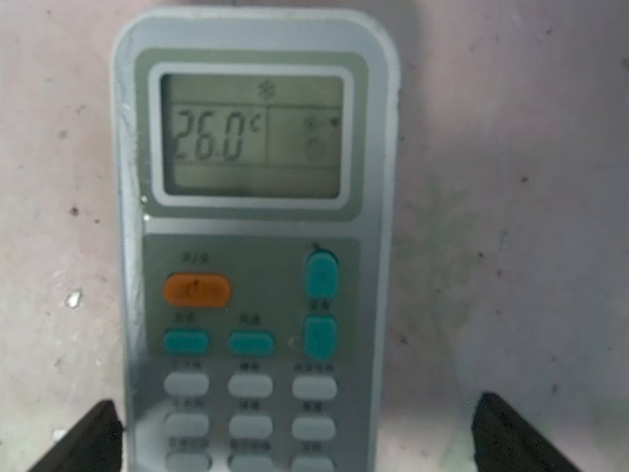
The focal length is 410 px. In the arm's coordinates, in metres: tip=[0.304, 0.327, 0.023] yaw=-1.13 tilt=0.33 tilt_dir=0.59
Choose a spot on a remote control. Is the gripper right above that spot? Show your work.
Remote control: at (253, 246)
Where the gripper would land: (287, 419)
Error right in the image ≈ -0.006 m
Error up in the image ≈ 0.041 m
Image right, in the arm's axes = (cos(yaw), sin(yaw)) = (cos(-1.13), sin(-1.13)) = (0.427, -0.904)
Image up, in the arm's axes = (-sin(yaw), cos(yaw)) = (0.904, 0.427)
Move = error right · image right + error up · image up = -0.006 · (0.427, -0.904) + 0.041 · (0.904, 0.427) = (0.035, 0.023) m
Goal = tip + move = (0.304, 0.327) + (0.035, 0.023) = (0.339, 0.350) m
Length of the move = √(0.035² + 0.023²) = 0.042 m
Lined up (within 0.02 m)? 0.042 ≥ 0.02, so no
